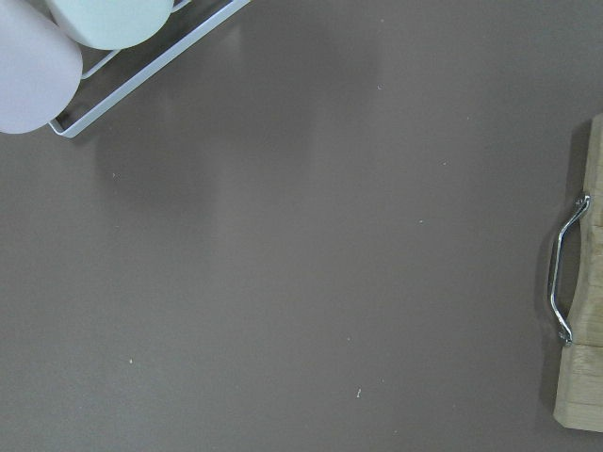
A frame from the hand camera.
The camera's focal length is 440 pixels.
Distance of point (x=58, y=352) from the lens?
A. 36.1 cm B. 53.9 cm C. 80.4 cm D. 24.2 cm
A. 36.1 cm
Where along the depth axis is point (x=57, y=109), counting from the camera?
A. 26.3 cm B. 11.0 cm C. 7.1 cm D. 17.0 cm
A. 26.3 cm
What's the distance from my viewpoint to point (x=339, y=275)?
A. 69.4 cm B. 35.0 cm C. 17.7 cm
B. 35.0 cm
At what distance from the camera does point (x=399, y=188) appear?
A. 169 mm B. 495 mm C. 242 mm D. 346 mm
D. 346 mm
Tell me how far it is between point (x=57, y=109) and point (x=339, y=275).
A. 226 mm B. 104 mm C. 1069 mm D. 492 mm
A. 226 mm
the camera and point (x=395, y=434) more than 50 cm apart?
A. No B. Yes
A. No
